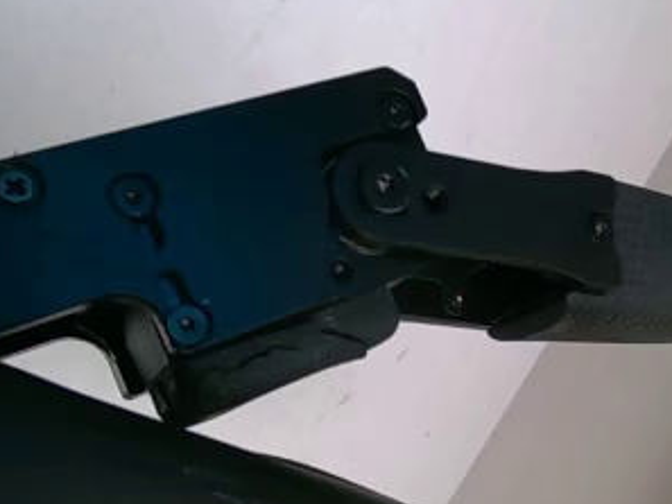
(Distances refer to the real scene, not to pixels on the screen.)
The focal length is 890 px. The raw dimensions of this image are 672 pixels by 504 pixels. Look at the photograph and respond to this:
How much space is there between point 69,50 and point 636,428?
768mm

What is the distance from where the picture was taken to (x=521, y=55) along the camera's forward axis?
505 millimetres

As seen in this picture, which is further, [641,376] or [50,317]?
[641,376]

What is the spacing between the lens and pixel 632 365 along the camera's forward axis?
0.898 m

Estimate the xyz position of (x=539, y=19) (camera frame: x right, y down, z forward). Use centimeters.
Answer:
(11.6, -13.3, 50.7)

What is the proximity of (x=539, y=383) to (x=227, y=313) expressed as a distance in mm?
708

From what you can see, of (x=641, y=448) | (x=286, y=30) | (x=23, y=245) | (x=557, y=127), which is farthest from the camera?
(x=641, y=448)

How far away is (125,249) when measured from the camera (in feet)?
0.262

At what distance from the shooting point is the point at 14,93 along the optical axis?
28.8cm

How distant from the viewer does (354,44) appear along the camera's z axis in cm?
39.5

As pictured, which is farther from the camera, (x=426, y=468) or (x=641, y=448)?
(x=641, y=448)

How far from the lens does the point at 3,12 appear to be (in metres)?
0.277

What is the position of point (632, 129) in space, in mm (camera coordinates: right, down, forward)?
(227, -94, 667)

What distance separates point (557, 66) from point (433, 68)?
0.131m

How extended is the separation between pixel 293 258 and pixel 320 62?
0.307 meters

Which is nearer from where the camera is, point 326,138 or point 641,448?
point 326,138

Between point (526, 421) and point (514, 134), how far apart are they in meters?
0.323

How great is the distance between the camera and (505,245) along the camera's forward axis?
9.4cm

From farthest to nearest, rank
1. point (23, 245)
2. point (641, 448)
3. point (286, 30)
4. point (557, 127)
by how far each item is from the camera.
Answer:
point (641, 448) → point (557, 127) → point (286, 30) → point (23, 245)

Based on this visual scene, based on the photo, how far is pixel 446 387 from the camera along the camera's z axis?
22.90 inches

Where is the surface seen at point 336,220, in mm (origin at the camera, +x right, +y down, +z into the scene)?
(0, -3, 89)

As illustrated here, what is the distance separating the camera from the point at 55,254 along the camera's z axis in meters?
0.078
